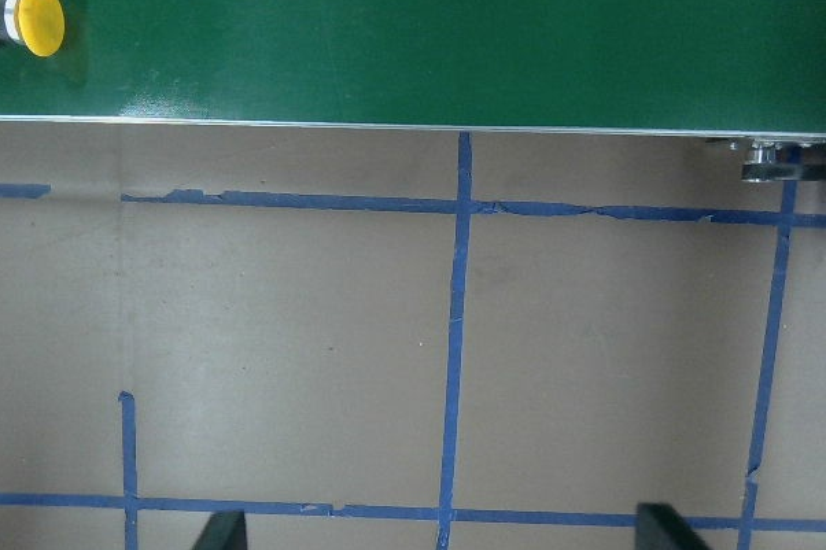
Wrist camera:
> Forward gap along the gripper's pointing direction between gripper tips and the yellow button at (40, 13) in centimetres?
about 23.0 centimeters
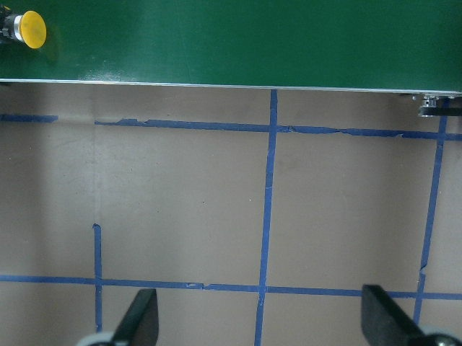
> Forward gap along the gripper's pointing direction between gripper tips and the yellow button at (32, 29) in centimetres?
about 23.1 centimeters
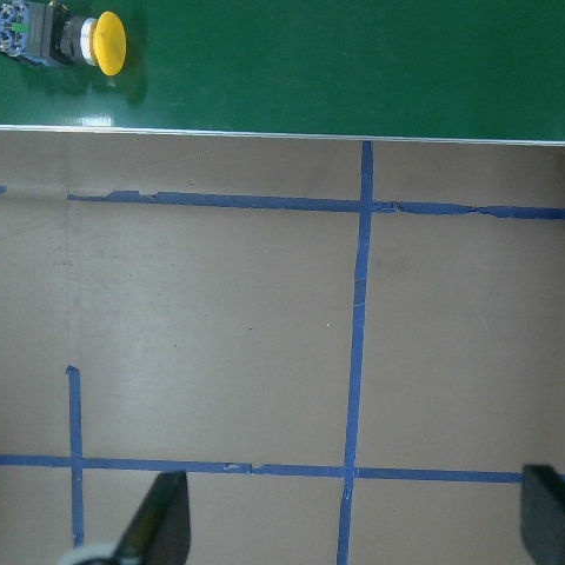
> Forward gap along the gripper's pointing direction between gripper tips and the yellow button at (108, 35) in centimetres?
about 22.3 centimeters
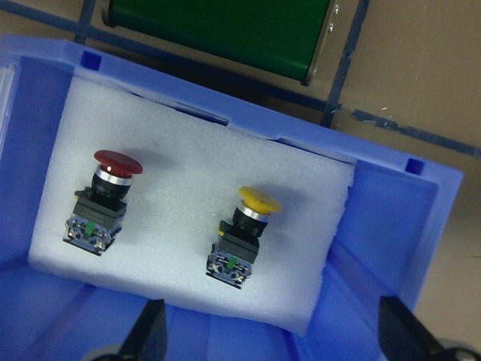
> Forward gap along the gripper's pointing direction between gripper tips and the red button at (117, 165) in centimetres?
about 11.8 centimeters
